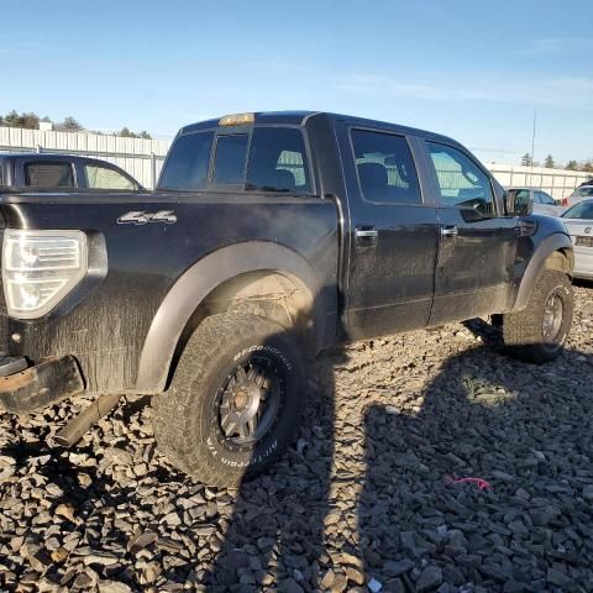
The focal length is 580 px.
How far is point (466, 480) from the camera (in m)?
3.30
